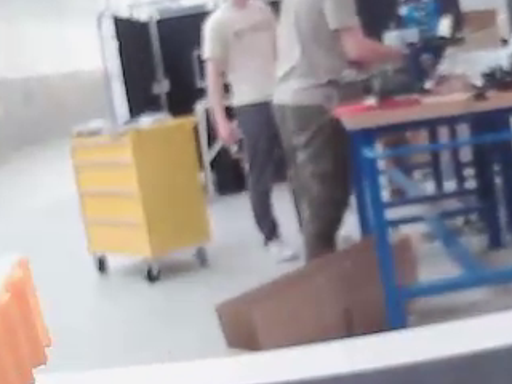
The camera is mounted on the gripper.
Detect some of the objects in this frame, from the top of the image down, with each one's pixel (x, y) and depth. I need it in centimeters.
1. brown cardboard box: [474, 21]; 406.5 cm
2. brown cardboard box: [487, 39]; 404.7 cm
3. yellow tool cabinet: [141, 191]; 474.7 cm
4. brown cardboard box: [340, 295]; 330.1 cm

